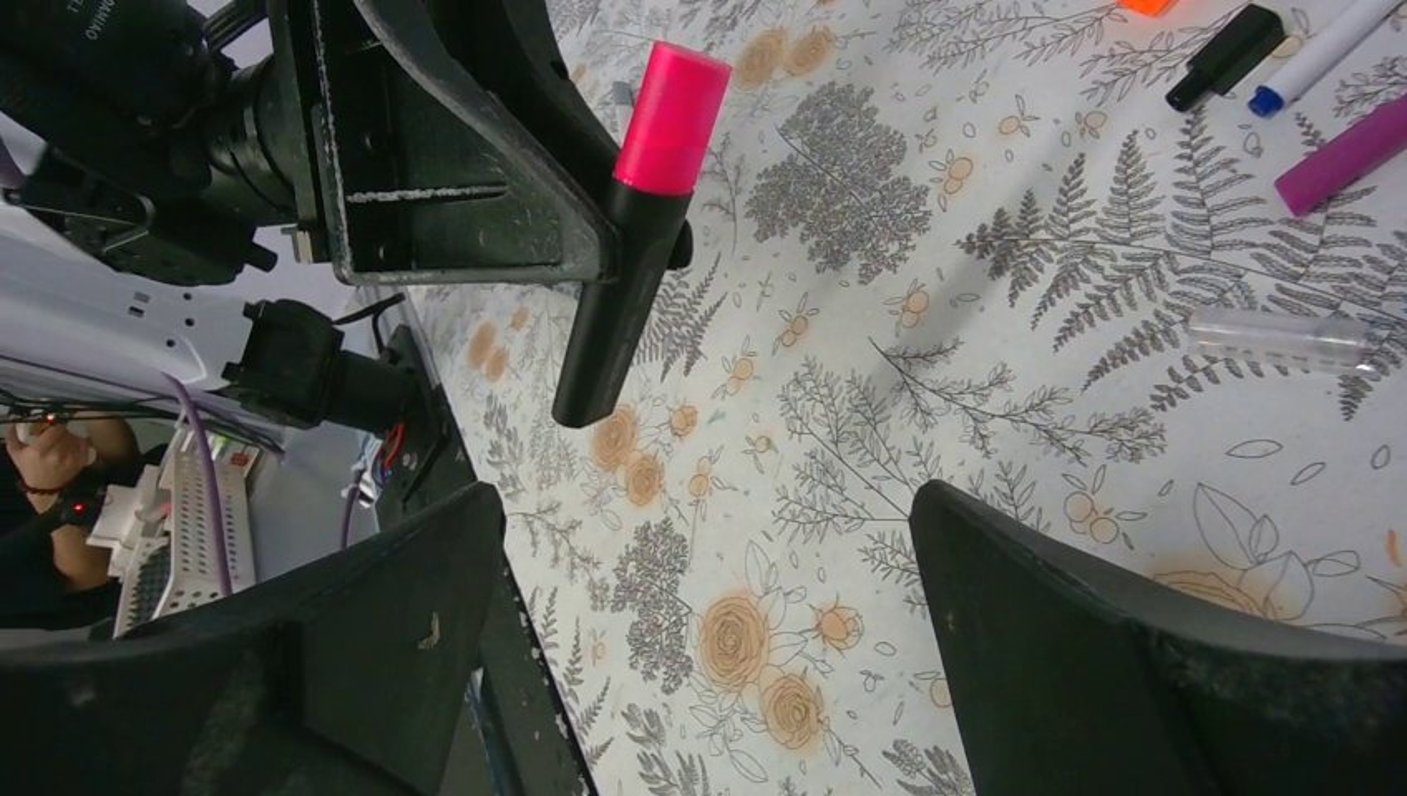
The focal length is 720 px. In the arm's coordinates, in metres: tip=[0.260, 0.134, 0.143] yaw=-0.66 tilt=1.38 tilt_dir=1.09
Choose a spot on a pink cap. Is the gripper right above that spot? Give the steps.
Pink cap: at (686, 78)
Where the gripper would land: (994, 584)
Error right in the image ≈ 0.014 m (measured parallel to the ground, though from here the point appears left of the landing spot)
Error up in the image ≈ 0.092 m
Image right, in the arm's axes = (cos(yaw), sin(yaw)) = (cos(-0.66), sin(-0.66)) = (0.790, -0.613)
Image up, in the arm's axes = (-sin(yaw), cos(yaw)) = (0.613, 0.790)
Move = error right × image right + error up × image up = 0.014 × (0.790, -0.613) + 0.092 × (0.613, 0.790) = (0.067, 0.064) m
Target = tip + move = (0.260, 0.134) + (0.067, 0.064) = (0.327, 0.198) m
Length of the move = √(0.067² + 0.064²) = 0.093 m
Lined up (within 0.02 m)? 0.093 ≥ 0.02, so no
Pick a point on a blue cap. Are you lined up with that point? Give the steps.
Blue cap: at (1268, 103)
Where the gripper would land: (994, 584)
Error right in the image ≈ 0.113 m
Error up in the image ≈ 0.131 m
Image right, in the arm's axes = (cos(yaw), sin(yaw)) = (cos(-0.66), sin(-0.66)) = (0.790, -0.613)
Image up, in the arm's axes = (-sin(yaw), cos(yaw)) = (0.613, 0.790)
Move = error right × image right + error up × image up = 0.113 × (0.790, -0.613) + 0.131 × (0.613, 0.790) = (0.170, 0.034) m
Target = tip + move = (0.260, 0.134) + (0.170, 0.034) = (0.430, 0.168) m
Length of the move = √(0.170² + 0.034²) = 0.173 m
Lined up (within 0.02 m)? 0.173 ≥ 0.02, so no
